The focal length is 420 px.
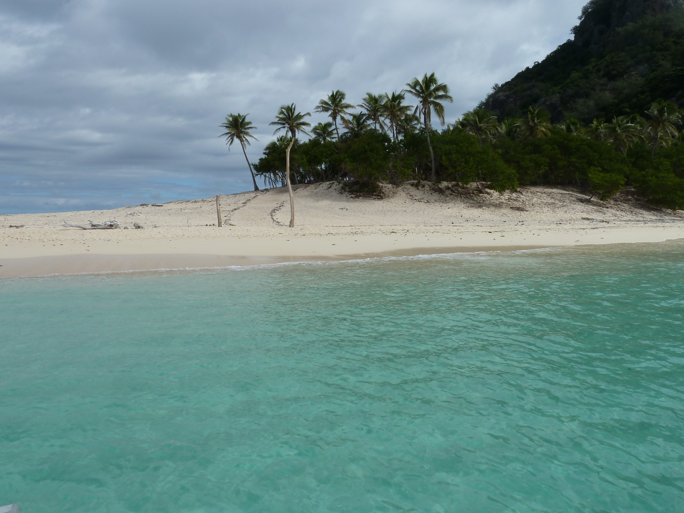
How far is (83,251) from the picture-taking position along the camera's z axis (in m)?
16.4

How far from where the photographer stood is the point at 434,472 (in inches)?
132

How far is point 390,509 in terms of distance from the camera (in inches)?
116

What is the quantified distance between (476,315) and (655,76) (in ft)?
314

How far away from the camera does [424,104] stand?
42.7 metres

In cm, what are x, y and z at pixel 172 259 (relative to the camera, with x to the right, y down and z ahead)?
(-609, 11, 1496)

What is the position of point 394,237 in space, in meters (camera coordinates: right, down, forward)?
(2.68, -0.96, 21.39)

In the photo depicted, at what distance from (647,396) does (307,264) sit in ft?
36.7

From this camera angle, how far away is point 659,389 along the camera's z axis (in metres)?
4.64

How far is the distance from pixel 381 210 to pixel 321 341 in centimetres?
3328

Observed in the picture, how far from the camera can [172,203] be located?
51062 millimetres

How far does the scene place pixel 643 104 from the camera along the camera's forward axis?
238ft

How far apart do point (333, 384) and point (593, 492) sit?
8.86 feet

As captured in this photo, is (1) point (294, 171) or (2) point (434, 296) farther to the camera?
(1) point (294, 171)

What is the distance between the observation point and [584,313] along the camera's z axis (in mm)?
7609

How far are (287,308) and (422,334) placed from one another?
2.99m

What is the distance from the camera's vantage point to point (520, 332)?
21.6ft

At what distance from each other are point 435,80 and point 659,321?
1562 inches

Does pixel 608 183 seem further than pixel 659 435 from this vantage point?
Yes

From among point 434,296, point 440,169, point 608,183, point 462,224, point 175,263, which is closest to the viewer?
point 434,296

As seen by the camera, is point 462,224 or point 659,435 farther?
point 462,224

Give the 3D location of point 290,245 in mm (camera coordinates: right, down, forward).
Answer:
(-2250, -483, 18266)

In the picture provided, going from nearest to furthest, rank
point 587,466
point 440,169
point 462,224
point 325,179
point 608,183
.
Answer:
point 587,466 → point 462,224 → point 608,183 → point 440,169 → point 325,179
